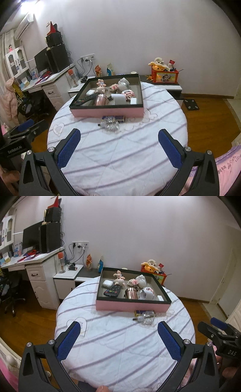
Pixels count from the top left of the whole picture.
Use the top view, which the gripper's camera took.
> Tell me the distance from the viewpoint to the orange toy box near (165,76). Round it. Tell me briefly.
About 97 centimeters.
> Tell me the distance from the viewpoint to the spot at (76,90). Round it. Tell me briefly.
Depth: 114 centimeters.
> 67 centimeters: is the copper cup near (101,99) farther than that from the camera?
No
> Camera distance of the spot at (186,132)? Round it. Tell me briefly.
I'd estimate 24 centimeters.
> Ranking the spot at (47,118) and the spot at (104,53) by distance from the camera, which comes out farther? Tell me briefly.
The farther one is the spot at (47,118).
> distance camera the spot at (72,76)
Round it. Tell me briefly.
About 111 centimeters from the camera.
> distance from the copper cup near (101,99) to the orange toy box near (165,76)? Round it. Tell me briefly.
About 93 centimeters.
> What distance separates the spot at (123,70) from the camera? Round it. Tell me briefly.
Its depth is about 126 centimeters.
